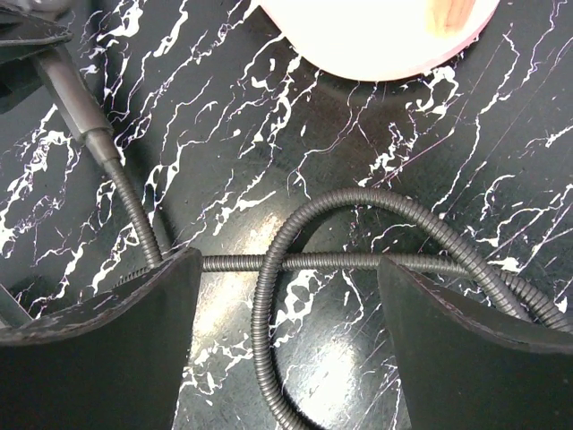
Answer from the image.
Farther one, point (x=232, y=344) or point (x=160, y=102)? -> point (x=160, y=102)
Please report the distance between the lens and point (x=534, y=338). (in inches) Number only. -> 2.5
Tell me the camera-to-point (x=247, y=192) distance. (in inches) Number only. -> 11.7
